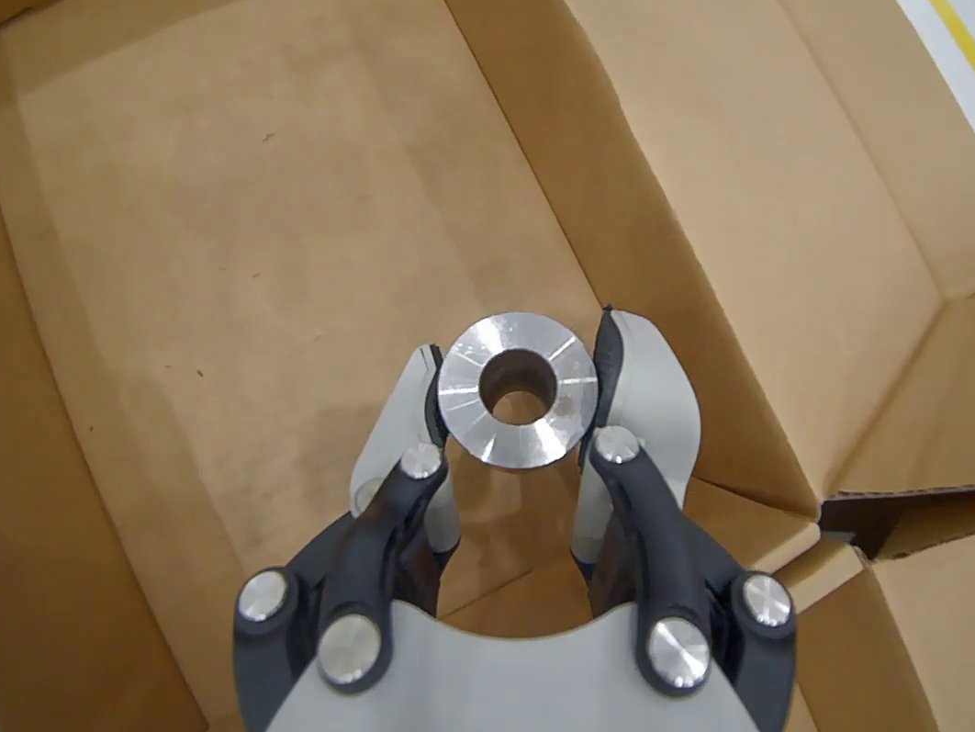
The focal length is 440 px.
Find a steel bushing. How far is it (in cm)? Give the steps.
Location: (517, 440)
Opposite edges: (438, 391), (598, 391)
Apparent size = 598 - 438 = 160 px
True size ~ 4.0 cm
Distance from the camera = focal length * true size / apparent size = 440 * 4.0 / 160 = 11.0 cm
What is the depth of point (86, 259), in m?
0.162
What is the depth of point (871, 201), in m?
0.209
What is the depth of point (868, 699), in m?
0.137
